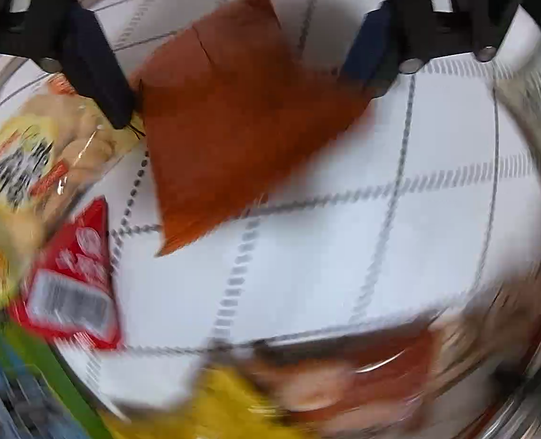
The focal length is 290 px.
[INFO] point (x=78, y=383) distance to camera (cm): 9.9
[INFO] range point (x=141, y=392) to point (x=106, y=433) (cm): 3.0
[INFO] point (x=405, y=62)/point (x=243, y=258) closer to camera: point (x=405, y=62)
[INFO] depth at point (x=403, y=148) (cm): 10.6
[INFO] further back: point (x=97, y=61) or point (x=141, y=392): point (x=141, y=392)
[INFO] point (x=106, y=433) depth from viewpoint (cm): 8.8
